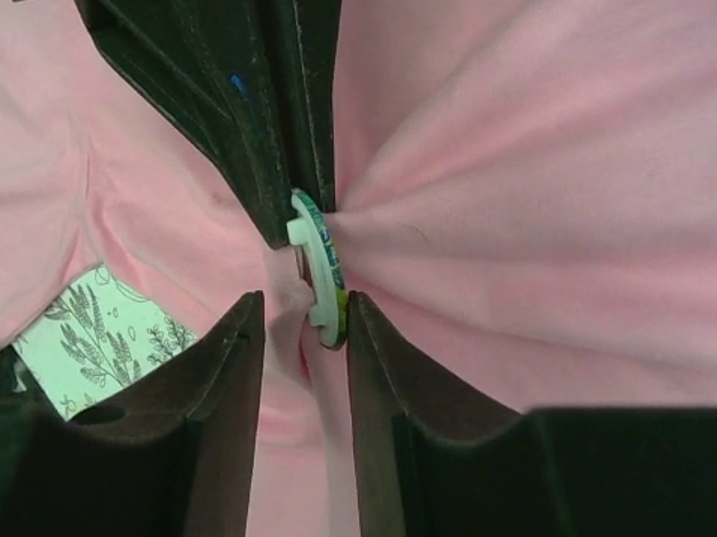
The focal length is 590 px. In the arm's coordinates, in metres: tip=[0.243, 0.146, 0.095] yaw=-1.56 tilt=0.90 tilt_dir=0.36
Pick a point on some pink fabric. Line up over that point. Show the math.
Pink fabric: pixel (561, 103)
Going straight down, the gripper lands at: (309, 303)
Gap right in the image: about 0.059 m
Gap up in the image: about 0.053 m
Image right, in the arm's axes = (cos(yaw), sin(yaw)) = (cos(-1.56), sin(-1.56)) = (0.011, -1.000)
Image up, in the arm's axes = (-sin(yaw), cos(yaw)) = (1.000, 0.011)
Move = gap right * image right + gap up * image up = 0.059 * (0.011, -1.000) + 0.053 * (1.000, 0.011) = (0.054, -0.058) m
Target = tip + move = (0.243, 0.146) + (0.054, -0.058) = (0.297, 0.088) m
Length of the move = sqrt(0.054^2 + (-0.058)^2) = 0.079 m
Already lined up (within 0.02 m)? 0.079 >= 0.02, so no
